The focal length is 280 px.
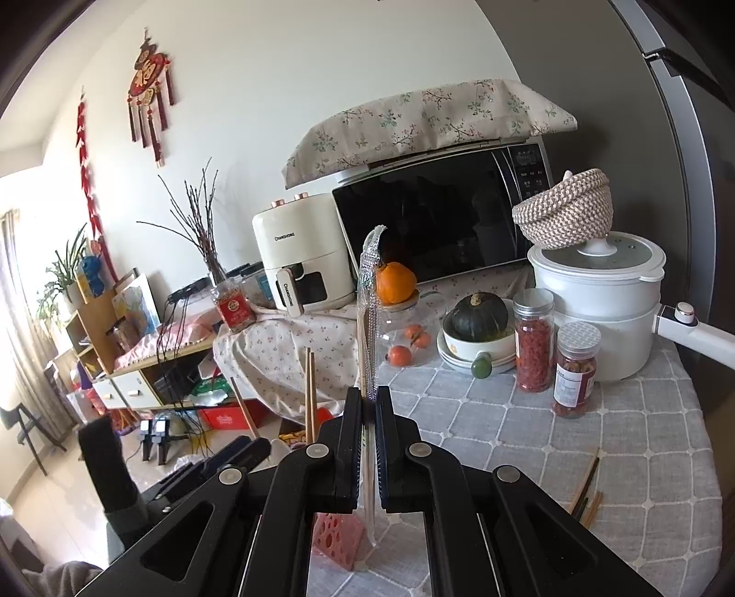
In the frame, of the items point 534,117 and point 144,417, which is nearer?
point 534,117

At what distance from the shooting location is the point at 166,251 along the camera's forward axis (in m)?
0.968

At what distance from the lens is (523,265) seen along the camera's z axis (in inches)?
22.18

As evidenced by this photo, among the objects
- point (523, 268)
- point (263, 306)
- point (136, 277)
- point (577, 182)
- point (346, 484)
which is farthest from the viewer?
point (136, 277)

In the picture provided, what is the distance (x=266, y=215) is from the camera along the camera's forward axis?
61.5 centimetres

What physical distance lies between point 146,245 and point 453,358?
1.337 meters

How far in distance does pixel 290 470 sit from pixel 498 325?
42.7cm

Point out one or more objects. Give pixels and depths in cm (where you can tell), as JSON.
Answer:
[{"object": "green squash", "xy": [478, 329], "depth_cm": 42.8}, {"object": "clear wrapper", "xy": [368, 321]}, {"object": "pink holder", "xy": [338, 542], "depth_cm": 21.4}, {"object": "white pot", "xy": [597, 321], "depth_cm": 27.3}]

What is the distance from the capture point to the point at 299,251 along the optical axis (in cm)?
63.7

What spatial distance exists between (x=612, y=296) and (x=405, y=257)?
401mm

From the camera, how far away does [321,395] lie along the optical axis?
72.1cm

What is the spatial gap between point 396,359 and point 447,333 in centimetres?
12.4

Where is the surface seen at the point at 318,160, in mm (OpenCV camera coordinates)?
(-95, -302, 454)

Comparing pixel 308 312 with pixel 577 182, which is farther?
pixel 308 312

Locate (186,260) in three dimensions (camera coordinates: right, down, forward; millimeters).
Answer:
(-757, -260, 974)

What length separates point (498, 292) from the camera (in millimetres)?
593

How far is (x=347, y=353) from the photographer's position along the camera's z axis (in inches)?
26.38

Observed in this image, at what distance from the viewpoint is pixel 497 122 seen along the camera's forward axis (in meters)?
0.388
